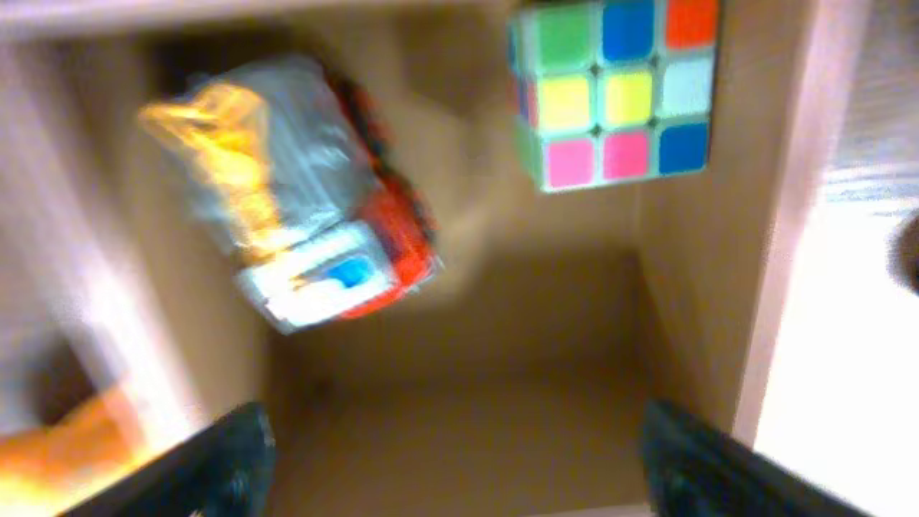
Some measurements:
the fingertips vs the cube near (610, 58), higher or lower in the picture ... lower
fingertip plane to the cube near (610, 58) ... 0.081 m
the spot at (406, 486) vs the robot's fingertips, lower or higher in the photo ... lower
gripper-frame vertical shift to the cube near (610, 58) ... up 0.065 m
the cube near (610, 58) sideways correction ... right 0.045 m
